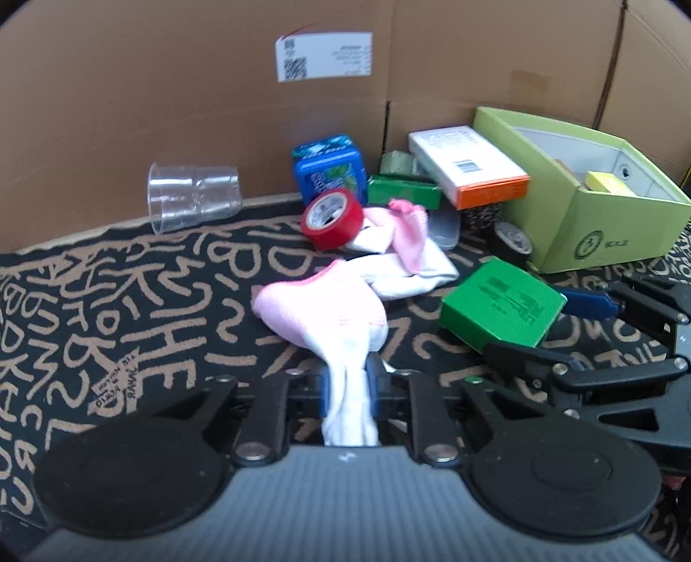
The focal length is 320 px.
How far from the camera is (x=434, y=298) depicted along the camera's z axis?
207 millimetres

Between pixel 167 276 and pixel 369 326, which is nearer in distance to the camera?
pixel 369 326

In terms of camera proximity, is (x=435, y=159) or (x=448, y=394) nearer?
(x=448, y=394)

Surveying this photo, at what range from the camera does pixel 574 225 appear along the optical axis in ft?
0.615

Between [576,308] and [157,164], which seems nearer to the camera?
[576,308]

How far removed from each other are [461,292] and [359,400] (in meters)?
0.093

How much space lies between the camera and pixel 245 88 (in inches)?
8.42

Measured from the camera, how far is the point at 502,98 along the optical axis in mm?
265

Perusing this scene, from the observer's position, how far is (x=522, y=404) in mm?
72

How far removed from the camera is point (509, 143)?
229 mm

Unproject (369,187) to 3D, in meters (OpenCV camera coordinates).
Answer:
(0.019, -0.074, 0.248)

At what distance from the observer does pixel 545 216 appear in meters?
0.204

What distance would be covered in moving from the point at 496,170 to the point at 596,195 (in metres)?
0.080

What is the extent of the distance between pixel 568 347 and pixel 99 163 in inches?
16.24

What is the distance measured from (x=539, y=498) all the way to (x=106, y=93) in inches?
13.00

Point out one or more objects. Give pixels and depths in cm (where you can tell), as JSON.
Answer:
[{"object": "dark tape roll", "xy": [514, 239], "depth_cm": 22.9}, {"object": "blue tin", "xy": [330, 170], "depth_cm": 23.4}, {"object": "cardboard wall", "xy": [172, 86], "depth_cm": 19.2}, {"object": "pink cuff", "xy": [328, 311], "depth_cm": 15.6}, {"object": "red tape roll", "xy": [332, 218], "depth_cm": 22.9}, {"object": "clear plastic cup", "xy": [192, 196]}]

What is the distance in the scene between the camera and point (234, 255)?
0.229 m

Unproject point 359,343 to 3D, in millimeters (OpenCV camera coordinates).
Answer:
(6, 28, 140)
